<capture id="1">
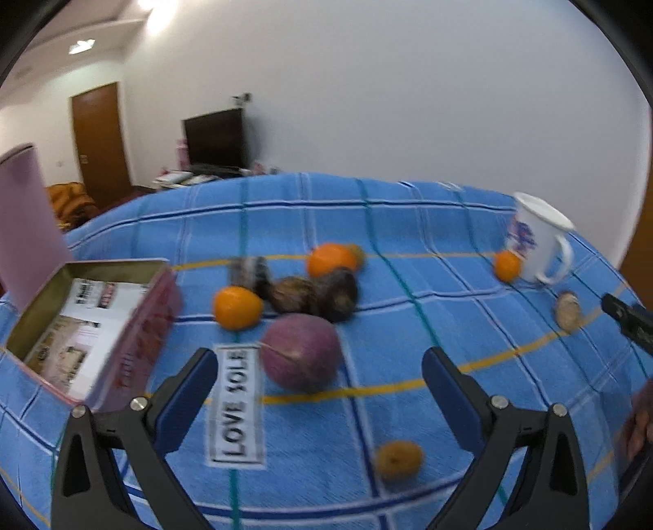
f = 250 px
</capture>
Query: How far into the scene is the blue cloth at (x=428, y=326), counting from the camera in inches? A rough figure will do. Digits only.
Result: 8
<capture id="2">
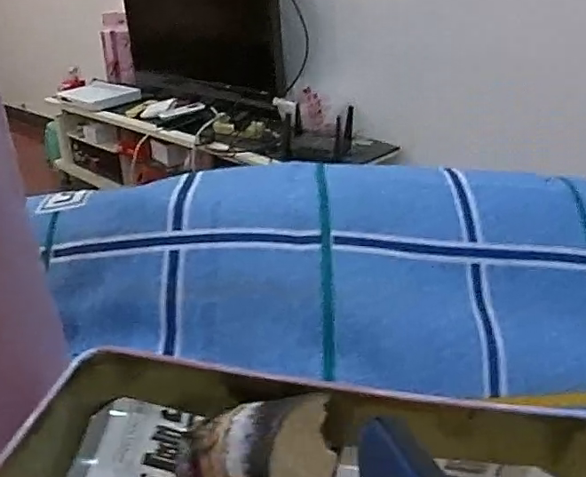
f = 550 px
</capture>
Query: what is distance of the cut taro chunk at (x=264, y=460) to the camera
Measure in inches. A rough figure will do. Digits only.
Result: 6
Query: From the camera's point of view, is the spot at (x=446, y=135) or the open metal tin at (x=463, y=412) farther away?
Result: spot at (x=446, y=135)
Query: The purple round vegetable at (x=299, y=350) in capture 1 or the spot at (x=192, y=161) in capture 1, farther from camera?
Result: spot at (x=192, y=161) in capture 1
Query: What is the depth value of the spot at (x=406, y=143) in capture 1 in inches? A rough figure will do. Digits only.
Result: 42
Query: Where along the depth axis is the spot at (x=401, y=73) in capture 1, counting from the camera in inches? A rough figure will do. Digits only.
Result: 34
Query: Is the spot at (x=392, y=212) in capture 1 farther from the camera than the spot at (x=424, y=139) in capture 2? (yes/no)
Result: no
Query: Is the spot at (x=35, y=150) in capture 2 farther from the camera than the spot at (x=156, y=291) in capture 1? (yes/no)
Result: yes
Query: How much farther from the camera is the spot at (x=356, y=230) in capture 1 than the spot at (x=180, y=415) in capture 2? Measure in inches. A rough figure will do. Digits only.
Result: 4
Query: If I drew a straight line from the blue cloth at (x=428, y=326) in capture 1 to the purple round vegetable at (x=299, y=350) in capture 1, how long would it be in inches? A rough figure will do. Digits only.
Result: 5
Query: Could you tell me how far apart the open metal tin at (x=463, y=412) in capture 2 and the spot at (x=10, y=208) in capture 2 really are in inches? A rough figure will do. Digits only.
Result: 7
